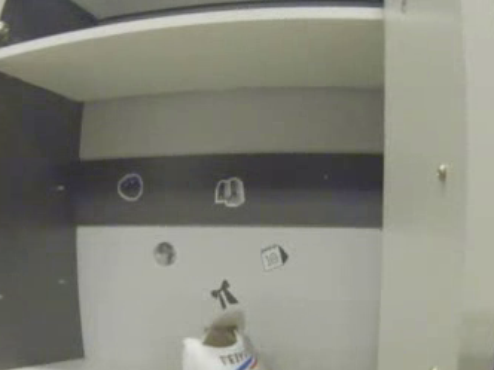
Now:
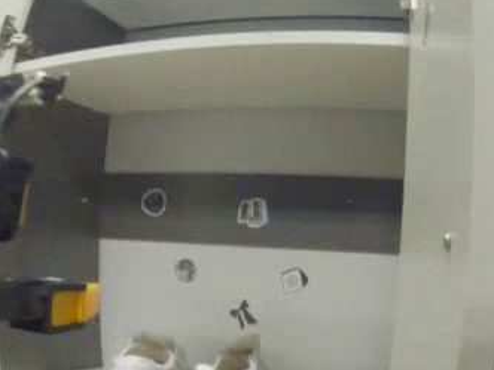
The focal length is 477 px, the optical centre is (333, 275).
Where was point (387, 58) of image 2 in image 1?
[363, 35]
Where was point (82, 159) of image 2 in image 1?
[57, 147]
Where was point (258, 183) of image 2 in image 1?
[234, 163]
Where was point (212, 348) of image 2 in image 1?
[195, 327]
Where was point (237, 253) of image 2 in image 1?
[216, 233]
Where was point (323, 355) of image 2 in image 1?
[307, 332]
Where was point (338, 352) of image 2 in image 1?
[322, 329]
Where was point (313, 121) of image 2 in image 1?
[286, 100]
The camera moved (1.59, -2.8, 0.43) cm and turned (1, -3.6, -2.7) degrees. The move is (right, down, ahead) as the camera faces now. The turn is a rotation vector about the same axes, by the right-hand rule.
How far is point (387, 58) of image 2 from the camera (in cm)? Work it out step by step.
Match in image 1: (363, 35)
Lens distortion: too large to triangulate
Estimated depth ≈ 42.7 cm
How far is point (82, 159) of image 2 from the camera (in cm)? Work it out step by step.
Match in image 1: (57, 147)
Lens distortion: too large to triangulate
Estimated depth ≈ 63.6 cm
